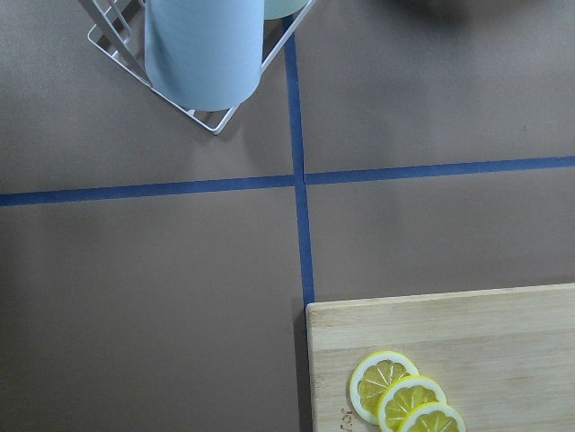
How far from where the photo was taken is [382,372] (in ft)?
1.115

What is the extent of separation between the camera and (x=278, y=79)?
0.364m

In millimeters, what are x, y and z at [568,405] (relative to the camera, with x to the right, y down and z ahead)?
(237, 158, 350)

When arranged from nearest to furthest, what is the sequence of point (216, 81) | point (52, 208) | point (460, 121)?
point (216, 81), point (52, 208), point (460, 121)

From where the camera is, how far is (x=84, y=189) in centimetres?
35.1

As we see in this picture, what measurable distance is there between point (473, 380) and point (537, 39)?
30.8 cm

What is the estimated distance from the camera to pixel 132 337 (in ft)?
1.141

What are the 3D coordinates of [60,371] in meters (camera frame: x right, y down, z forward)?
(-0.187, 0.126, 0.343)

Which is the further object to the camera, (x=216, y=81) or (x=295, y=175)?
(x=295, y=175)

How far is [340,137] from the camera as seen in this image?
14.35 inches

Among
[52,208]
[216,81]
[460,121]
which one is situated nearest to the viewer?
[216,81]

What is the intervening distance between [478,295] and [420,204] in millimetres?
90

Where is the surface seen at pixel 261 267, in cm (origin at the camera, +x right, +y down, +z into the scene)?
(-2.2, 4.2, 35.6)

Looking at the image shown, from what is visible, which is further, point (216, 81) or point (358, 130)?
point (358, 130)

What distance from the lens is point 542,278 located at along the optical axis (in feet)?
1.211

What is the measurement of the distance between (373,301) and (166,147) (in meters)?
0.217

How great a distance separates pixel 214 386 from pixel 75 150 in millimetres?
229

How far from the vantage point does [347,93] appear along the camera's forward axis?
1.202 feet

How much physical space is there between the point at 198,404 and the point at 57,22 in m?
0.344

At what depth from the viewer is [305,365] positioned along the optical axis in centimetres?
35.4

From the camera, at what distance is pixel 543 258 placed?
37.0cm

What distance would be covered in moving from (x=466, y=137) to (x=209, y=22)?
254 mm
